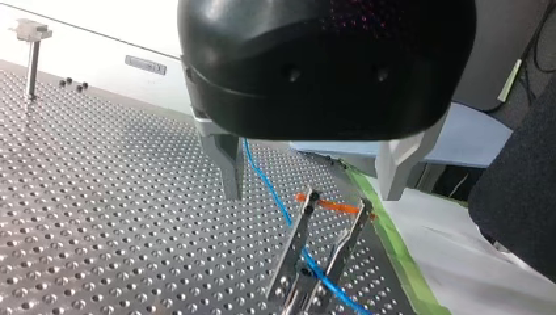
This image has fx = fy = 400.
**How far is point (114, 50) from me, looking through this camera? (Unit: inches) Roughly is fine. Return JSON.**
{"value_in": 46}

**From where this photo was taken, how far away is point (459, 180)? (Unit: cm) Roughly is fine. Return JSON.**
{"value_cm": 132}

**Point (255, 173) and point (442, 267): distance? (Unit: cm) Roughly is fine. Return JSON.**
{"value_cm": 31}

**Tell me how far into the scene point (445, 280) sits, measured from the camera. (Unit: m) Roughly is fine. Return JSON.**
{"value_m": 0.52}

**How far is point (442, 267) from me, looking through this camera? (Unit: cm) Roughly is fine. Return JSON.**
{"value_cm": 56}

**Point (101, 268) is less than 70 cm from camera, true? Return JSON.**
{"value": true}

